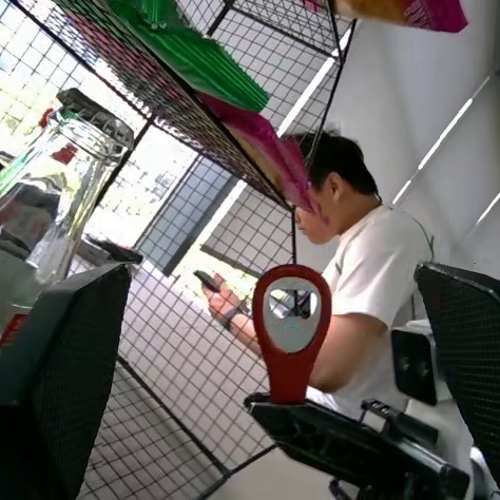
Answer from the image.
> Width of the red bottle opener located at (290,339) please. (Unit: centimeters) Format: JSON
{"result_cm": 3.4}
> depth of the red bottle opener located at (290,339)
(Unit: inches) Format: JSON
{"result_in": 7.7}
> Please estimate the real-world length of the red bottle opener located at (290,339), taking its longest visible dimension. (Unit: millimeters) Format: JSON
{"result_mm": 66}
